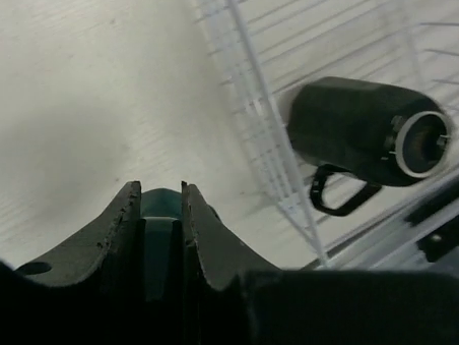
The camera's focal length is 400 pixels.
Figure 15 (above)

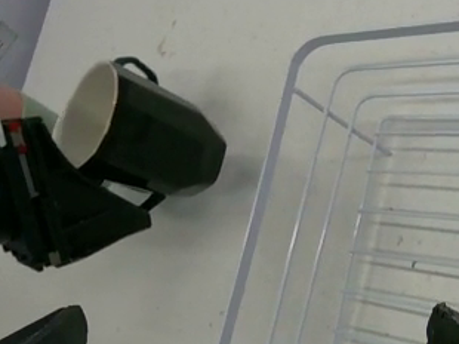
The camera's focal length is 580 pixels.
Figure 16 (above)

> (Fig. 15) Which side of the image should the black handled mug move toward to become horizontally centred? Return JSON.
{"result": "left"}
